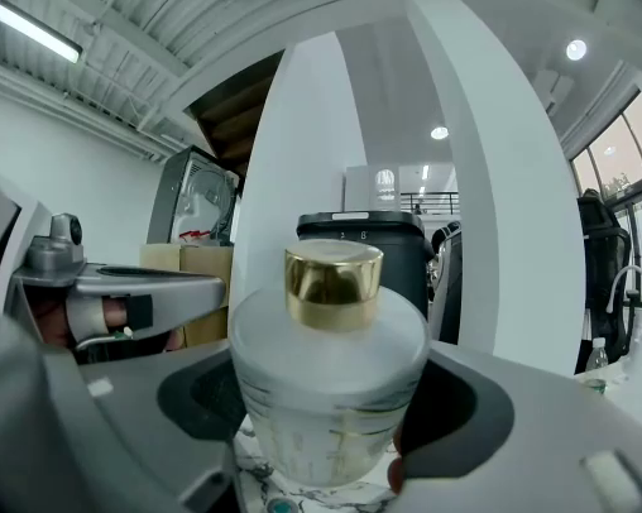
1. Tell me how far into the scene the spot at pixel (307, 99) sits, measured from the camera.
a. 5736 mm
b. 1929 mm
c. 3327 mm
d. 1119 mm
d.
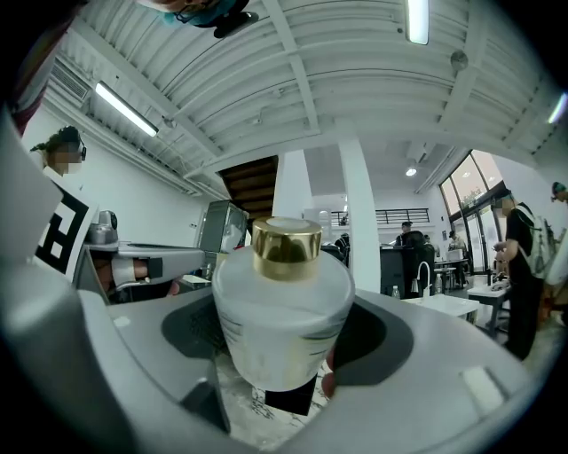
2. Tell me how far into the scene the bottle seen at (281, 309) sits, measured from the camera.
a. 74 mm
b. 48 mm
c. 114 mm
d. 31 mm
b.
